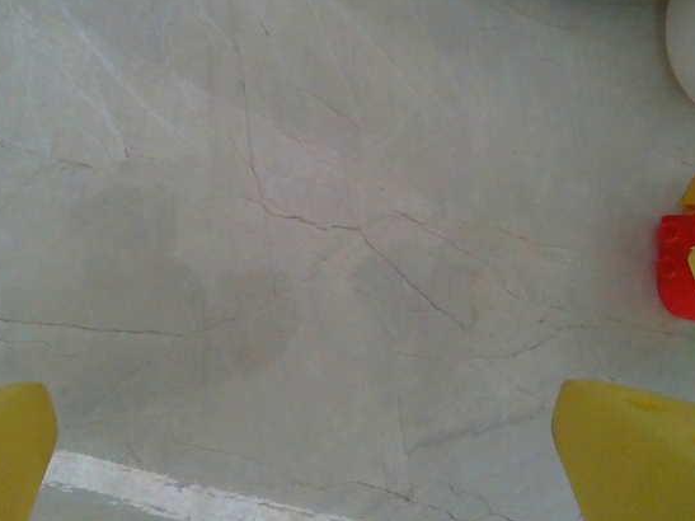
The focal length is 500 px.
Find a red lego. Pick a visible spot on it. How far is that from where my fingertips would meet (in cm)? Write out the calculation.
Where the fingertips would meet: at (303, 409), depth ≈ 9.3 cm
Red lego: at (682, 231), depth ≈ 21.6 cm
Forward = object depth - fingertip depth = 21.6 - 9.3 = 12.3 cm
Right of the fingertips ≈ 16.7 cm
Down from the fingertips ≈ -3.0 cm
Total distance = √(forward² + right² + down²) = √(12.3² + 16.7² + (-3.0)²) = 21.0 cm
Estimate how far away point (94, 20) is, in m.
0.152
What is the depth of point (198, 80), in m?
0.162
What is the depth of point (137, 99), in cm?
15.6
